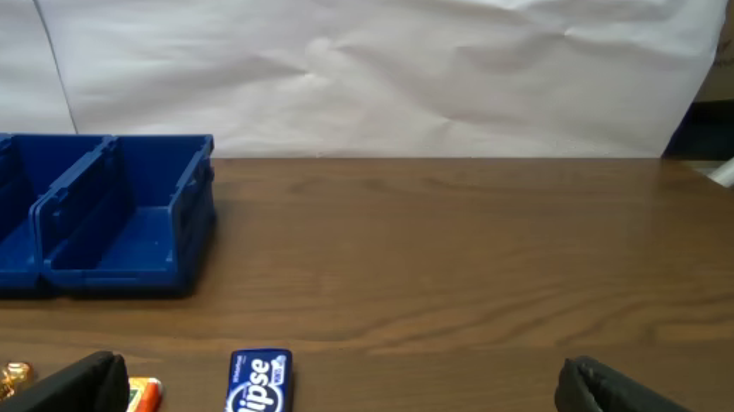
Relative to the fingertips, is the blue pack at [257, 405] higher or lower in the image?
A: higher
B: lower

B

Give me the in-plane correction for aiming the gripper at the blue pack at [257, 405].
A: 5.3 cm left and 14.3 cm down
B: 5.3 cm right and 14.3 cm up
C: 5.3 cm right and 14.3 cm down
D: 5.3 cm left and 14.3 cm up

A

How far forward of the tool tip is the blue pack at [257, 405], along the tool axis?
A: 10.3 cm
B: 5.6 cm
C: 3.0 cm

A

